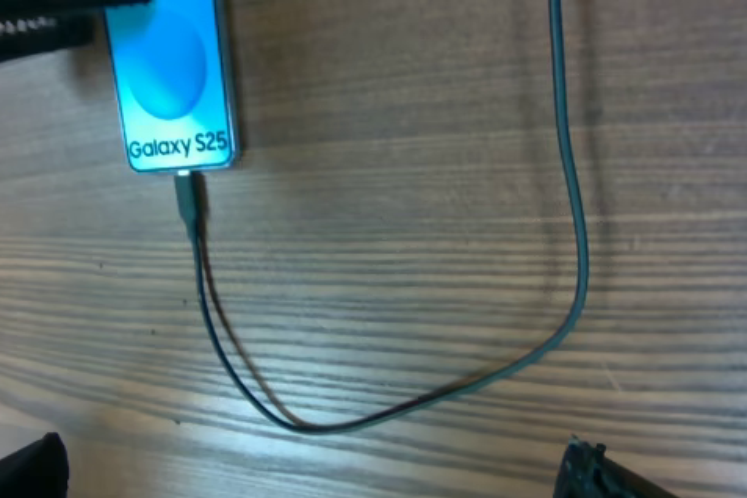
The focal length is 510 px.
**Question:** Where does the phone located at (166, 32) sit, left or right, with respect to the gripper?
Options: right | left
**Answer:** left

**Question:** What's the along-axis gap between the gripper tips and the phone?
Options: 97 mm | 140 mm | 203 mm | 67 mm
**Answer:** 203 mm

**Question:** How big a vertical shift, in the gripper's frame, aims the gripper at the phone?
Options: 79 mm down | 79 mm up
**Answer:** 79 mm up

